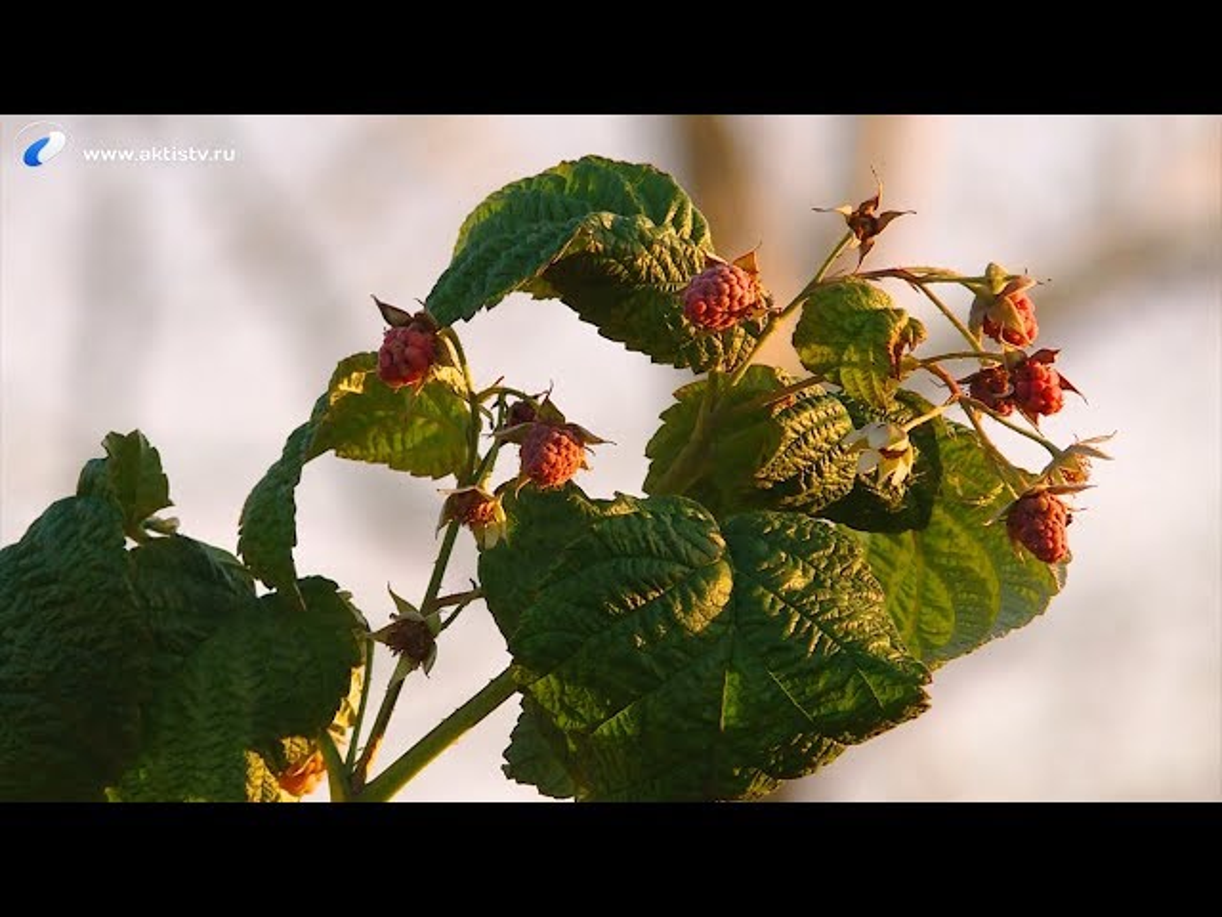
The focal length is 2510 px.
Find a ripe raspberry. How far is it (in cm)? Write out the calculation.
Position in the image: (720, 297)
Endpoints: (684, 314), (755, 281)
Size in the image = √((755 - 684)² + (314 - 281)²) = 78 px
Physical size ≈ 1.7 cm
Distance from the camera = focal length × physical size / size in the image = 2510 × 1.7 / 78 = 54.7 cm
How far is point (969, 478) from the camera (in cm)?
60.1
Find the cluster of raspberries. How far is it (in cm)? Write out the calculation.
Position in the image: (1022, 386)
Endpoints: (961, 381), (1072, 384)
Size in the image = √((1072 - 961)² + (384 - 381)²) = 111 px
Physical size ≈ 2.4 cm
Distance from the camera = focal length × physical size / size in the image = 2510 × 2.4 / 111 = 54.3 cm
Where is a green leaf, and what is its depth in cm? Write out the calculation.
Position in the image: (695, 648)
Endpoints: (508, 637), (925, 671)
Size in the image = √((925 - 508)² + (671 - 637)²) = 418 px
Physical size ≈ 8.6 cm
Distance from the camera = focal length × physical size / size in the image = 2510 × 8.6 / 418 = 51.6 cm
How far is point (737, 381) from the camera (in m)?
0.578
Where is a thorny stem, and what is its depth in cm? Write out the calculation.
Position in the image: (398, 686)
Endpoints: (356, 789), (457, 520)
Size in the image = √((457 - 356)² + (789 - 520)²) = 287 px
Physical size ≈ 6.5 cm
Distance from the camera = focal length × physical size / size in the image = 2510 × 6.5 / 287 = 56.8 cm
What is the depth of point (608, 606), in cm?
51.6
